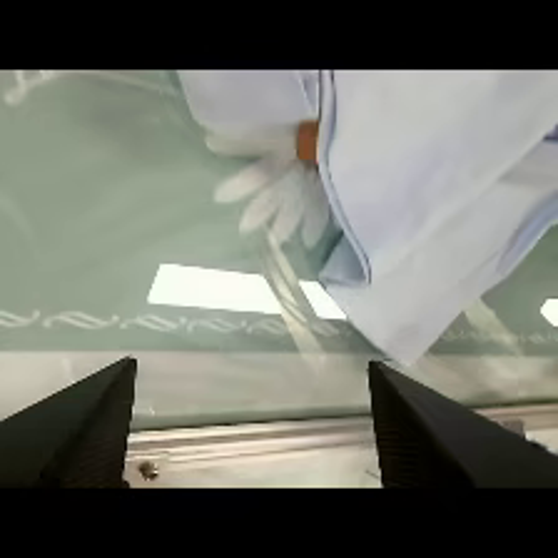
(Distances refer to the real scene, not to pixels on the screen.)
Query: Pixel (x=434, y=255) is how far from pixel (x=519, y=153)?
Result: I'd say 7.1 cm.
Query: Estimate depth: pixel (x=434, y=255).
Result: Pixel (x=434, y=255) sits about 34.4 cm away.
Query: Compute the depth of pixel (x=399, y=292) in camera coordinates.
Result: Around 34.9 cm.
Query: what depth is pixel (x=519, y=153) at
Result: I'd estimate 32.9 cm.
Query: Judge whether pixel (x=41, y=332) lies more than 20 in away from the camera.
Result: no
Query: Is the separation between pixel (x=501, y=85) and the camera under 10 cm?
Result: no
